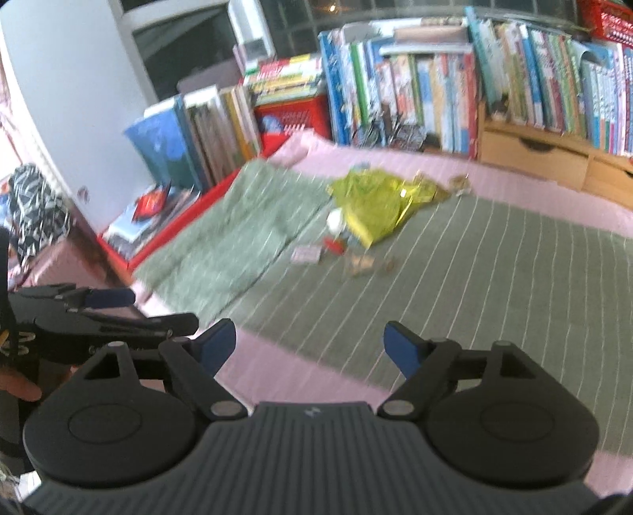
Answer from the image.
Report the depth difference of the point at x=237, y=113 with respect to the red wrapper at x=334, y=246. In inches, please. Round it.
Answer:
10 inches
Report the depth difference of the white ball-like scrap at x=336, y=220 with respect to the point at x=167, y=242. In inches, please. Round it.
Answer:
-4 inches
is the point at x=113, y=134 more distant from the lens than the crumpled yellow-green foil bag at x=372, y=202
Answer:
yes
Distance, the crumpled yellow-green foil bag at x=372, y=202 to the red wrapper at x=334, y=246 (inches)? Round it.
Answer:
3 inches
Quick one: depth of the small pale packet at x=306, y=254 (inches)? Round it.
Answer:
17 inches
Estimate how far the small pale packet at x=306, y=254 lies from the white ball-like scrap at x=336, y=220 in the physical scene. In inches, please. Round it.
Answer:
3 inches
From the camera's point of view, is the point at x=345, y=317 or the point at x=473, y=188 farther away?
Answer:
the point at x=473, y=188
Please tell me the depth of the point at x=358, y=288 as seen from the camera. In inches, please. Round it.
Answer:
15 inches
